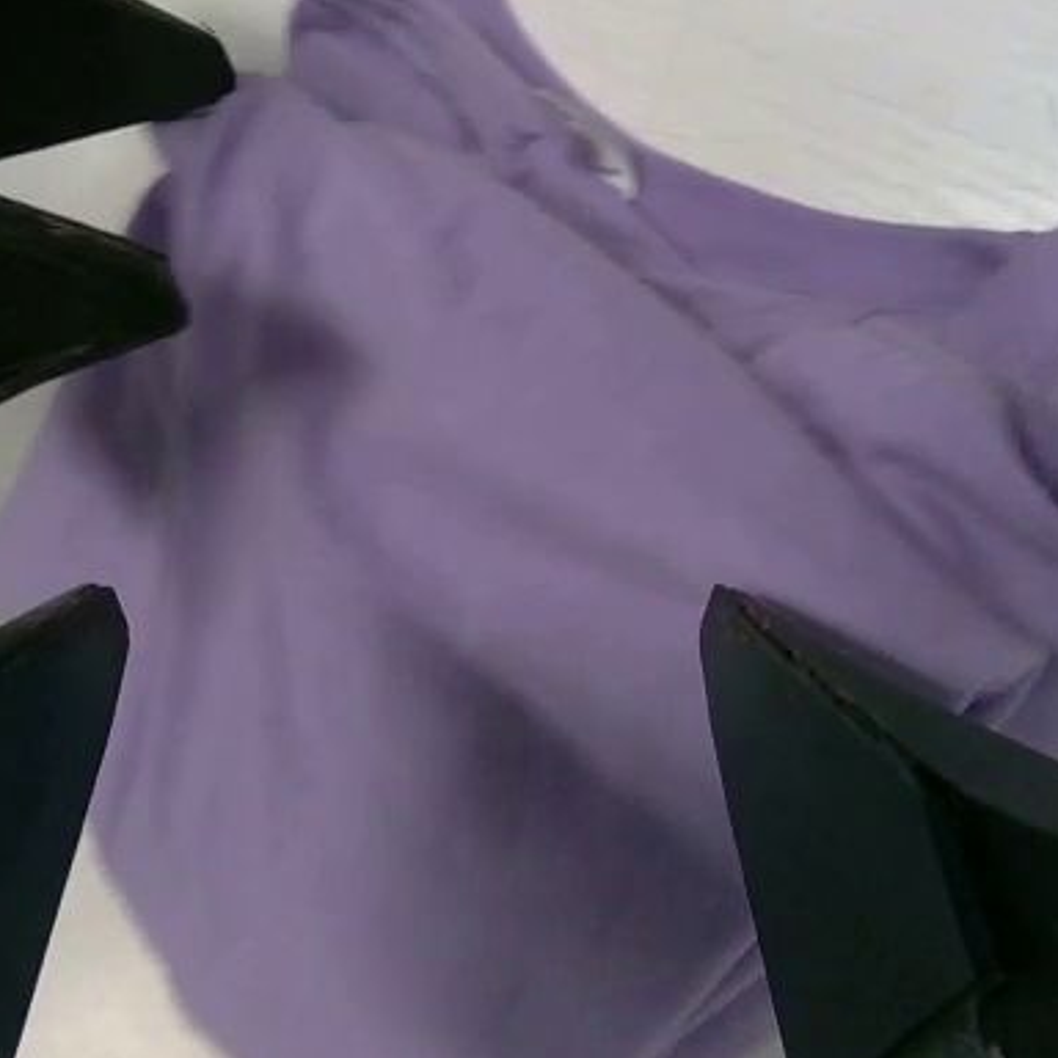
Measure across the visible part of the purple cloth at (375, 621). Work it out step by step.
Physical span ≈ 21.4 cm
Edges: (111, 861), (824, 216)
Span in pixels = √((824 − 111)² + (861 − 216)²) = 961 px
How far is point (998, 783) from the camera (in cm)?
8.2
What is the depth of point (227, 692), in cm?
24.1
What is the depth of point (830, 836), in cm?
10.1
